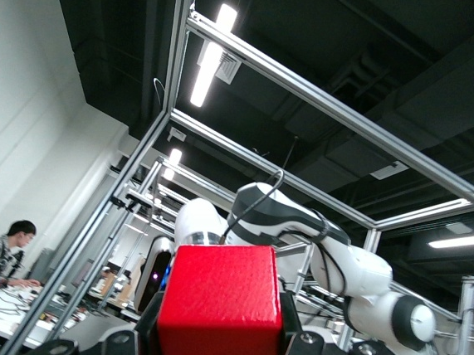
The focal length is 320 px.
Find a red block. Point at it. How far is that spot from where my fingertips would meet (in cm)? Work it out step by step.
Where the fingertips would meet: pixel (223, 309), depth: about 16.4 cm
Red block: pixel (219, 320), depth: about 12.2 cm
Ahead = object depth - fingertip depth = 12.2 - 16.4 = -4.2 cm
Right of the fingertips: about 0.1 cm
Down from the fingertips: about -1.2 cm
Total distance = sqrt(ahead^2 + right^2 + down^2) = sqrt((-4.2)^2 + 0.1^2 + (-1.2)^2) = 4.4 cm
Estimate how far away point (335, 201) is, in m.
1.547
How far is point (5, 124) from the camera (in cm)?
351.1
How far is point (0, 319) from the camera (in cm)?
171.0
